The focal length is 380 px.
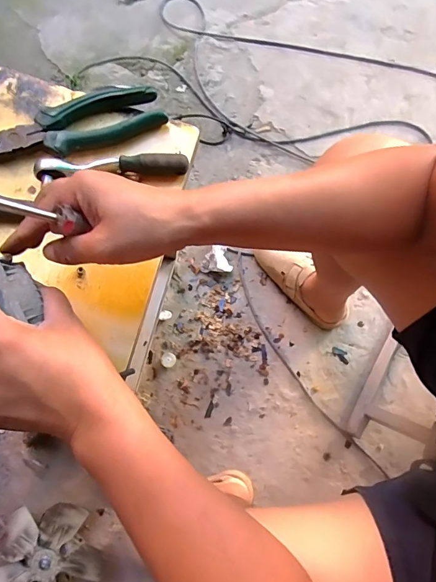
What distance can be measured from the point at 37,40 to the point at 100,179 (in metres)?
0.978

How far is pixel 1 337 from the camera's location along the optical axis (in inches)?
9.09

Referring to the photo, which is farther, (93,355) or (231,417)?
(231,417)

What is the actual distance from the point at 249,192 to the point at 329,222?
7.0 cm

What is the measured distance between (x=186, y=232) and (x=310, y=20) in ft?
3.374

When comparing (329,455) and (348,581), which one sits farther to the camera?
(329,455)

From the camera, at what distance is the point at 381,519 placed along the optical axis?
0.367m

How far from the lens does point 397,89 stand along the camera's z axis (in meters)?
0.966

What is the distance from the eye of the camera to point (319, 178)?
0.987 ft

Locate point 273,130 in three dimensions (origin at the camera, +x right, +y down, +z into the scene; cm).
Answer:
(13.3, -38.3, 93.3)

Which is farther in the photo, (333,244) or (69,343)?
(333,244)

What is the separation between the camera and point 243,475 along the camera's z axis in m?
0.721

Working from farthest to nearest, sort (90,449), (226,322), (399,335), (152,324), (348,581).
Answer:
(226,322)
(152,324)
(399,335)
(348,581)
(90,449)

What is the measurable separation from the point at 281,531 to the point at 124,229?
0.308 metres

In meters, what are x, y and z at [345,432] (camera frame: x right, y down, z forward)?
(0.255, 0.285, 0.771)

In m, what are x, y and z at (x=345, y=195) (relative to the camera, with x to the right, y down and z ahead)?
(0.096, -0.072, 0.296)

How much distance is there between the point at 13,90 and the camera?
40.7cm

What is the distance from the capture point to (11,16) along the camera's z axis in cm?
98.6

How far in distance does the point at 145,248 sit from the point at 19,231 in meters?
0.100

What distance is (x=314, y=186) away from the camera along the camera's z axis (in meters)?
0.294

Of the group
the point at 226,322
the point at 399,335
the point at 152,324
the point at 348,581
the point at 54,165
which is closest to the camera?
the point at 348,581

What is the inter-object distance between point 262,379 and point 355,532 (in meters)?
0.428

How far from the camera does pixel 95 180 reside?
0.272 meters
